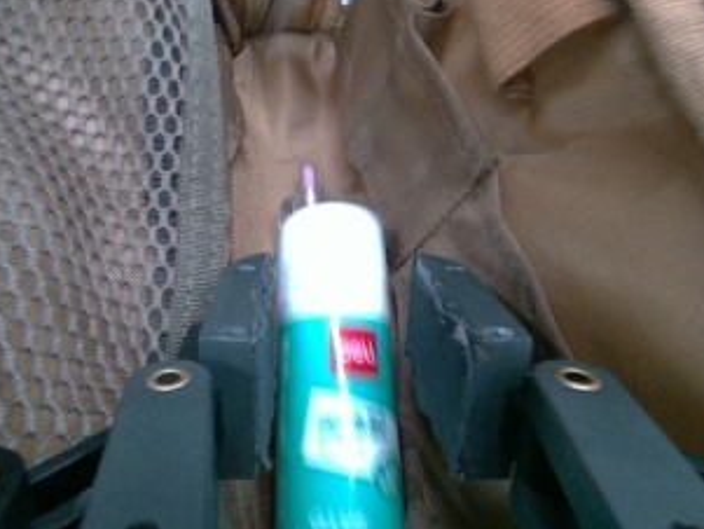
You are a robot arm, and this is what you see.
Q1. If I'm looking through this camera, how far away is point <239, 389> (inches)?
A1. ~3 in.

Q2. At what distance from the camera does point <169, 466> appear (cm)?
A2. ~5 cm.

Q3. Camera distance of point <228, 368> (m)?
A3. ~0.07 m.

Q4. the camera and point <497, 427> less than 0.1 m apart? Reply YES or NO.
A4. YES.

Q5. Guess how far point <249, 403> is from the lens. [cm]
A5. ~7 cm.

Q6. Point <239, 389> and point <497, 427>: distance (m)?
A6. ~0.04 m.

